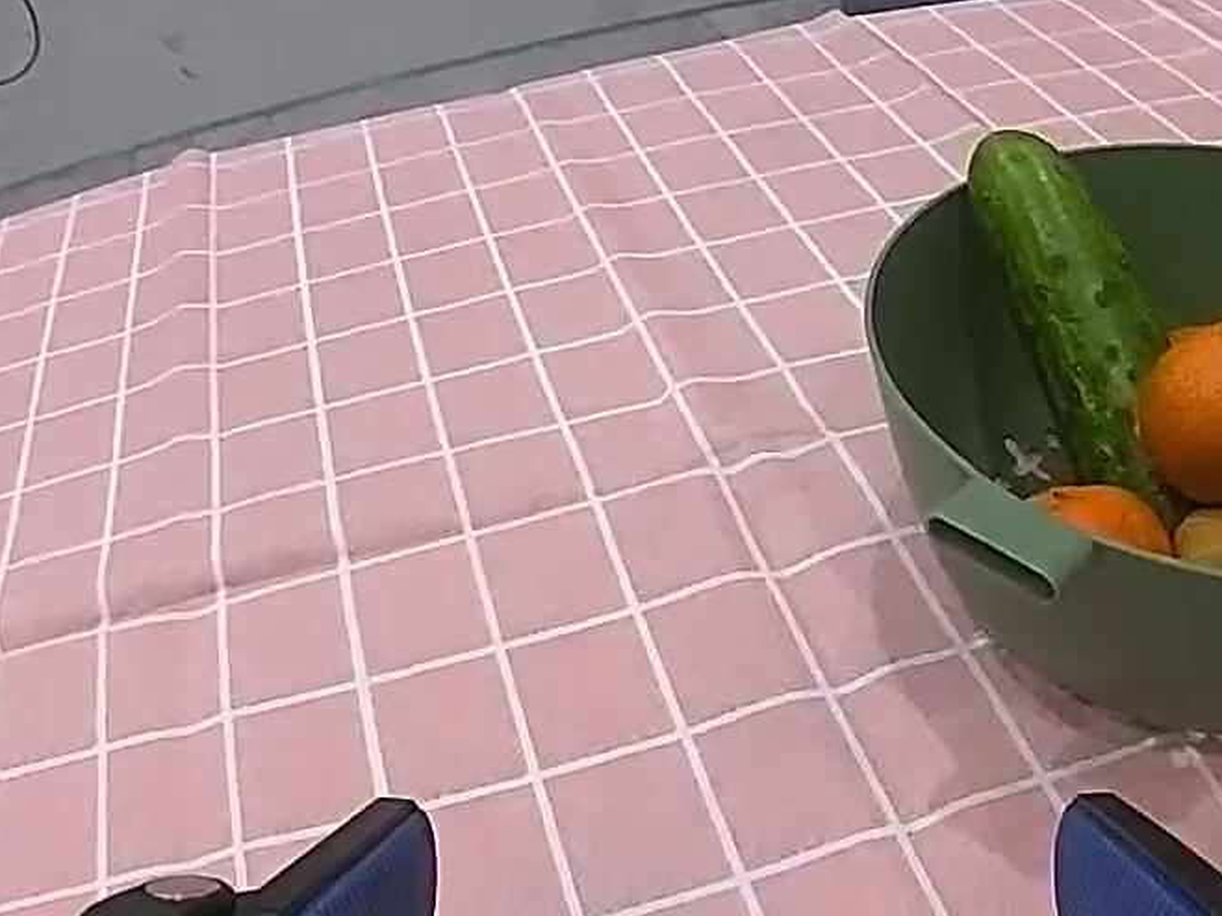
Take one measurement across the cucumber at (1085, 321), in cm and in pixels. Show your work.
True span ≈ 3.4 cm
Edge pixels: (1028, 344), (1147, 298)
Span in the image = √((1147 − 1028)² + (344 − 298)²) = 128 px
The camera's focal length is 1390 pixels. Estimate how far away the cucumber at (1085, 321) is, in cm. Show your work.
Depth = focal length × true span ÷ span in the image = 1390 × 3.4 ÷ 128 = 36.9 cm
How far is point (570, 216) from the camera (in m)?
0.56
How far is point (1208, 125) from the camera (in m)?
0.59
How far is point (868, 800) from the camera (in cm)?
32.4
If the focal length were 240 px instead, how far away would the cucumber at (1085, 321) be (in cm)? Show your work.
Depth = focal length × true span ÷ span in the image = 240 × 3.4 ÷ 128 = 6.4 cm
